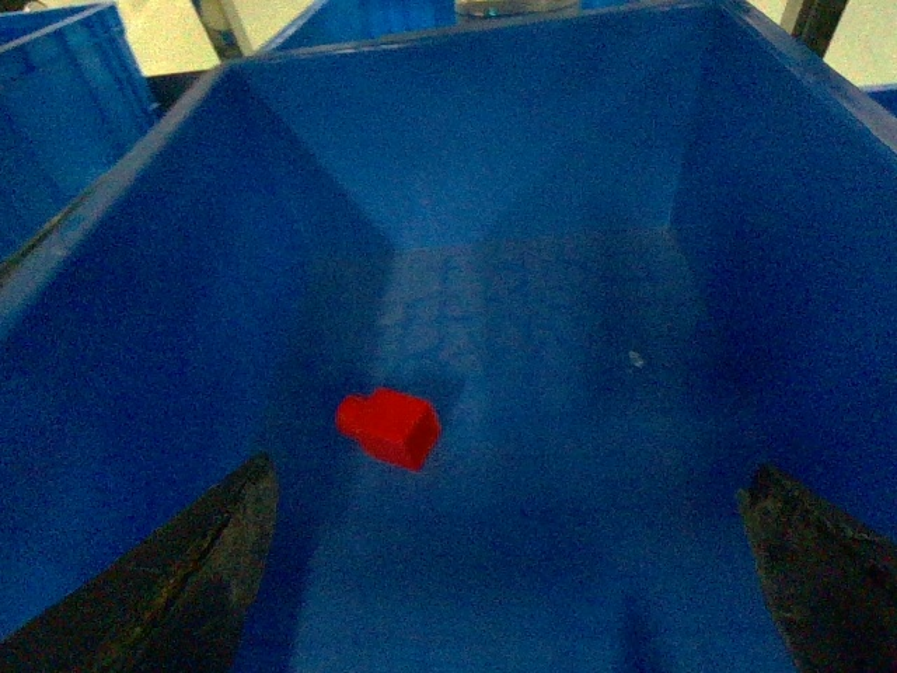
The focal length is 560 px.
Question: is the small red plastic block located at (390, 428) thinner than 70 millimetres across
True or false?
Answer: true

Question: What's the overall length of the small red plastic block located at (390, 428)? Roughly is fine.
Answer: 63 millimetres

